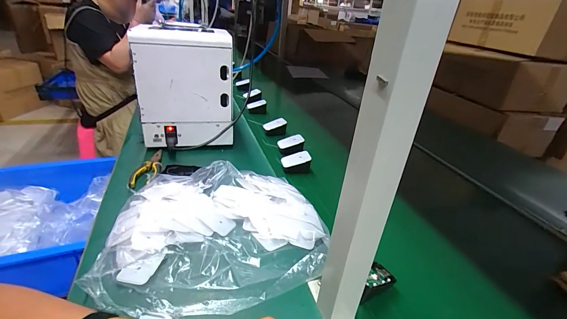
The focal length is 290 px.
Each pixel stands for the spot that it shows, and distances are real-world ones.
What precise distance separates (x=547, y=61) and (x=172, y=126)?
146.1 cm

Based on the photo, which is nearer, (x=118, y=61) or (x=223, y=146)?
(x=223, y=146)

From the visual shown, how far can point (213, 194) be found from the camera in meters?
0.547

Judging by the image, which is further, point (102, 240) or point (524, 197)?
point (524, 197)

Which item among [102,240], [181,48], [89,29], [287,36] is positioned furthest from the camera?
[287,36]

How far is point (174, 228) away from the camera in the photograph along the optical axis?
0.461m

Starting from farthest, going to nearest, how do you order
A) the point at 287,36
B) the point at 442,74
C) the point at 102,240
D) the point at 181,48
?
1. the point at 287,36
2. the point at 442,74
3. the point at 181,48
4. the point at 102,240

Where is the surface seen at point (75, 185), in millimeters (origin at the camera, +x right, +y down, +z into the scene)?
(-634, 80, 898)

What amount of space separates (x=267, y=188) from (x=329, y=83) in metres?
1.205

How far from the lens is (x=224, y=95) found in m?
0.705

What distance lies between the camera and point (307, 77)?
1.657 metres

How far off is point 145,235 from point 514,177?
917mm

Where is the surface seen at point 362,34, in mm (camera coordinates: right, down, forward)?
(694, -1105, 2602)

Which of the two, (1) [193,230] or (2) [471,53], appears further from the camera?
(2) [471,53]

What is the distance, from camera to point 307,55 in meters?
2.055

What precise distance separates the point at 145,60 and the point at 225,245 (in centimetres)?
43.3

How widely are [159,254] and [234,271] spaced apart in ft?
0.346

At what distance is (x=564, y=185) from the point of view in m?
0.797

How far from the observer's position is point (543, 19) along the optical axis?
1134 millimetres

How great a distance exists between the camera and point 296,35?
2.018 meters

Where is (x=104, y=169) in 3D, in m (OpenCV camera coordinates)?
(-0.547, 0.030, 0.903)

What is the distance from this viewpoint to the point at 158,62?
63.3cm

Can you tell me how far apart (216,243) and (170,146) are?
34.5 cm
